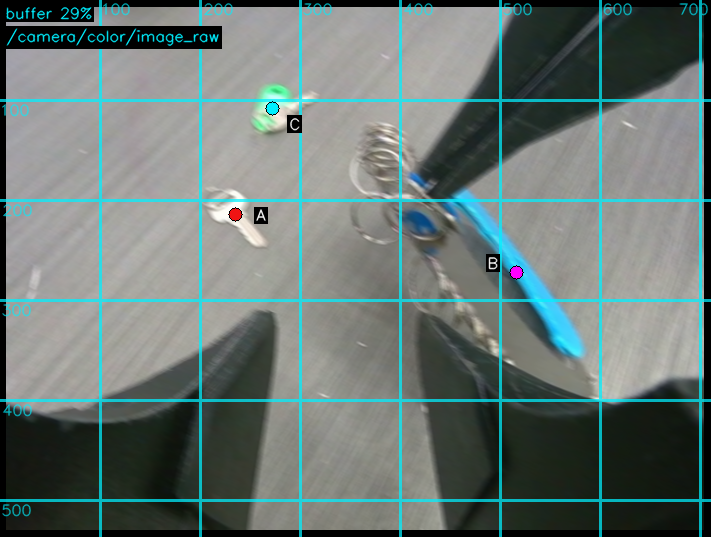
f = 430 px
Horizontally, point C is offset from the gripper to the left.
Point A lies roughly 0.16 m from the fingertips.
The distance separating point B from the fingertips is 0.13 m.
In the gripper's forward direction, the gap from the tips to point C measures 0.22 m.
